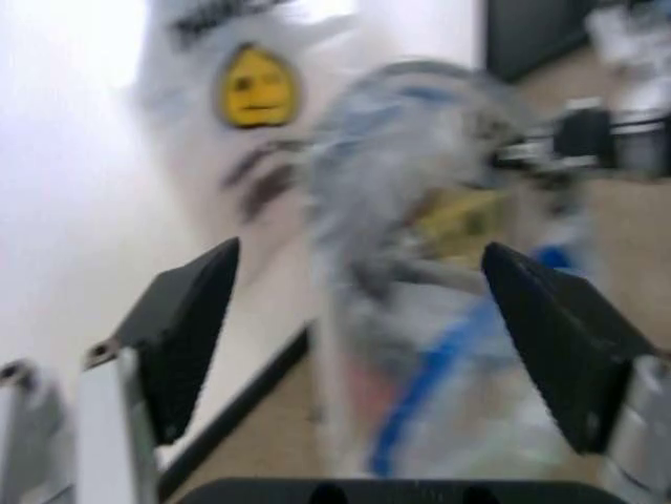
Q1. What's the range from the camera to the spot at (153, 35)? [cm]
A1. roughly 37.2 centimeters

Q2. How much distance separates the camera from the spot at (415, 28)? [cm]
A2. roughly 60.8 centimeters

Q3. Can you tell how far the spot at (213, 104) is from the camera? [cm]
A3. roughly 44.3 centimeters

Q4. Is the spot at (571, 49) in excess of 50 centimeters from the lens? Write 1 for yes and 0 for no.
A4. 1

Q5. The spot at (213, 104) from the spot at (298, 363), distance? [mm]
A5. roughly 416 millimeters

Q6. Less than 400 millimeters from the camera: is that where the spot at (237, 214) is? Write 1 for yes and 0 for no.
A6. 0

